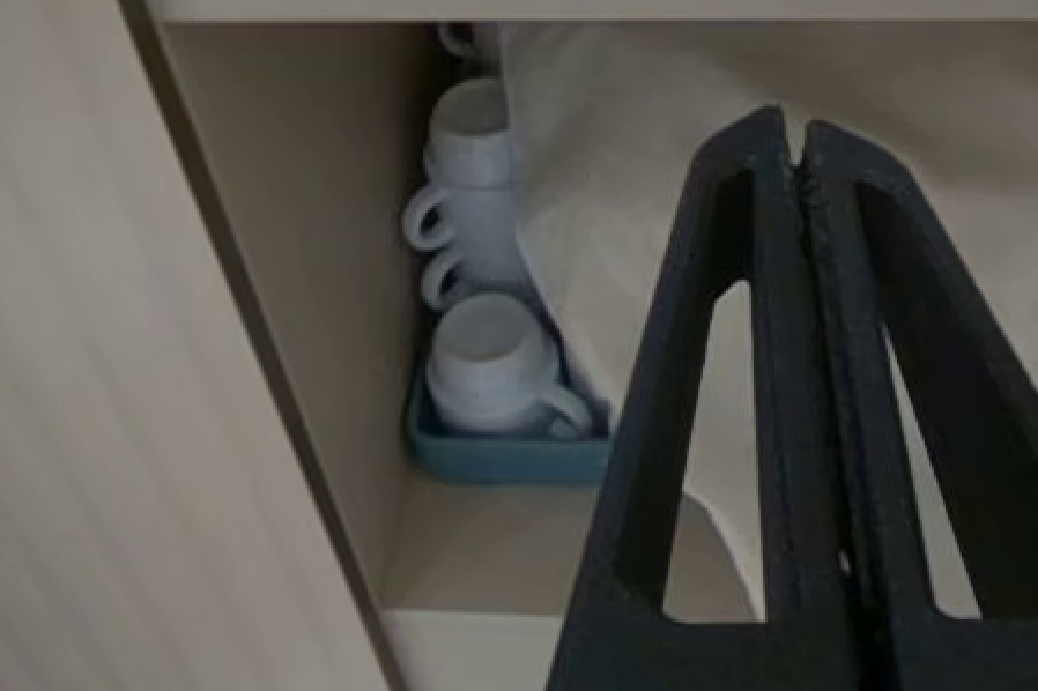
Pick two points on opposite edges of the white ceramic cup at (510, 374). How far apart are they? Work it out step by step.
Physical span: about 7.5 cm
Edges: (509, 436), (513, 300)
Span in pixels = sqrt((513 - 509)^2 + (436 - 300)^2) = 136 px
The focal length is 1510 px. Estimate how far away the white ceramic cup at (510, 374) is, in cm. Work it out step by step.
Depth = focal length * physical span / span in pixels = 1510 * 7.5 / 136 = 83.3 cm
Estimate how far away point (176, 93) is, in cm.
54.4
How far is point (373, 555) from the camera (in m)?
0.782
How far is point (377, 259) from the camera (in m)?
0.783
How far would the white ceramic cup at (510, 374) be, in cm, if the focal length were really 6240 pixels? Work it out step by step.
Depth = focal length * physical span / span in pixels = 6240 * 7.5 / 136 = 344.1 cm
